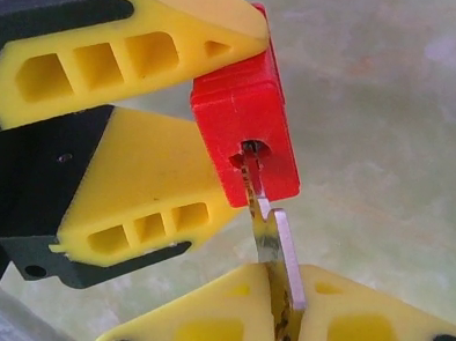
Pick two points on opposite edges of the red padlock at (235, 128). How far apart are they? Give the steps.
Real span ≈ 2.1 cm
Opposite edges: (202, 136), (287, 118)
Span in the image = sqrt((287 - 202)^2 + (136 - 118)^2) = 87 px
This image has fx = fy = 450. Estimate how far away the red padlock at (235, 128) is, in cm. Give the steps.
Depth = focal length * real span / span in the image = 450 * 2.1 / 87 = 10.9 cm
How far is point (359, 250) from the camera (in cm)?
21.0
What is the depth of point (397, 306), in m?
0.072
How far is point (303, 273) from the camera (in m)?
0.085
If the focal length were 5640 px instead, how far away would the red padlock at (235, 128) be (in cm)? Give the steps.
Depth = focal length * real span / span in the image = 5640 * 2.1 / 87 = 136.1 cm
